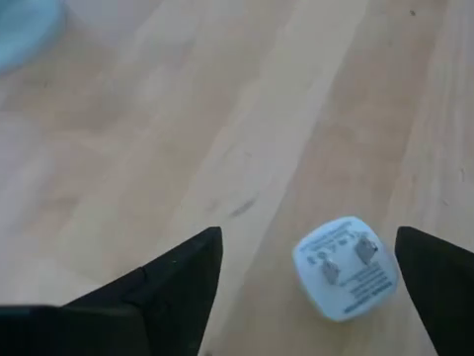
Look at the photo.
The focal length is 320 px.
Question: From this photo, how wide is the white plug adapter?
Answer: around 2.7 cm

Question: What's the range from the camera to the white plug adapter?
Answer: around 9.7 cm

